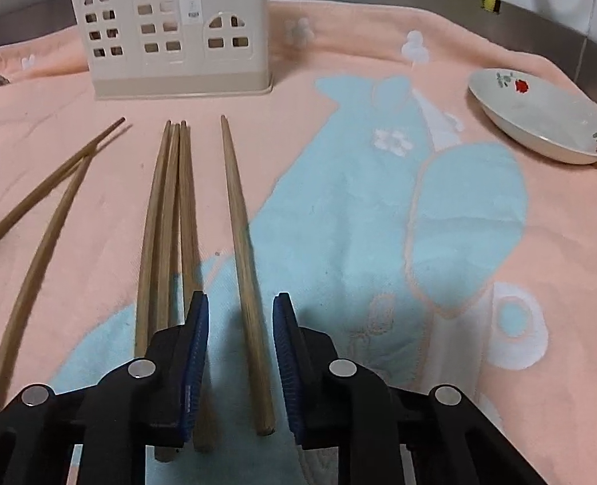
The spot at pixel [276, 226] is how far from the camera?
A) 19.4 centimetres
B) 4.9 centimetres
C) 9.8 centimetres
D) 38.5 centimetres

A

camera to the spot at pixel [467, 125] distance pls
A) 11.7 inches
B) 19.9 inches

A

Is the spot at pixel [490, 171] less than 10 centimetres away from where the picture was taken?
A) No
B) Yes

A

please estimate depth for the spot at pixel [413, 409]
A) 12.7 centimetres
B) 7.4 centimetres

B

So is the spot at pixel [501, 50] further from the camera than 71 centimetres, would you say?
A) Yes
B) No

B

